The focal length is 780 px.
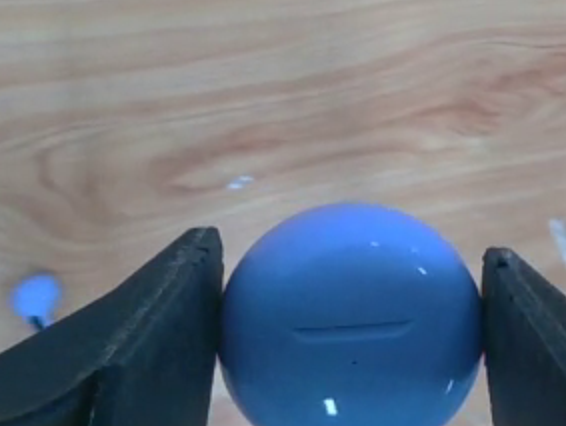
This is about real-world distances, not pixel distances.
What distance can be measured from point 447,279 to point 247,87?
19.1 centimetres

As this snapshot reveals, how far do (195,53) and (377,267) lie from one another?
7.57 inches

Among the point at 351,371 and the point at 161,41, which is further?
the point at 161,41

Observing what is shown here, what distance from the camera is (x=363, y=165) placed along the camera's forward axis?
323 mm

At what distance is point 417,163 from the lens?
331mm

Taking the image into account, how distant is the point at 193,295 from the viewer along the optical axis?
0.124 metres

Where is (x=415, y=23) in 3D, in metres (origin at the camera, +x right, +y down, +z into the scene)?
(0.057, -0.083, 0.332)

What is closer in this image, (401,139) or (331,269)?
(331,269)

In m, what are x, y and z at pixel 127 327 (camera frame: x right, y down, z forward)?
(-0.019, 0.014, 0.102)

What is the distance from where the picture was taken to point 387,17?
0.328 meters

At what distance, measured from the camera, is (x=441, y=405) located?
13.8 centimetres

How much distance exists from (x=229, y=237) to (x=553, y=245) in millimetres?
152

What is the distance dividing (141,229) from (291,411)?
0.170m

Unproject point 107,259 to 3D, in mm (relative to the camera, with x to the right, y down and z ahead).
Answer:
(-63, 16, 291)

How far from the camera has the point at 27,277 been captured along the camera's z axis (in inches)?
11.15

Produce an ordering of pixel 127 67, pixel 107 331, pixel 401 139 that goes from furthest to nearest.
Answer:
pixel 401 139 → pixel 127 67 → pixel 107 331

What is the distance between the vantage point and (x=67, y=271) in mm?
287

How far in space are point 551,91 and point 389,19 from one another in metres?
0.088

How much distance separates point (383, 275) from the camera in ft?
0.430

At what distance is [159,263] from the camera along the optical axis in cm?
13.2

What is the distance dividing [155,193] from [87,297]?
0.044 meters

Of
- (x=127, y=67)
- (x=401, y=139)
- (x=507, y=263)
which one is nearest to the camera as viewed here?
(x=507, y=263)

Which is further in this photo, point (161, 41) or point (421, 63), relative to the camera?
point (421, 63)
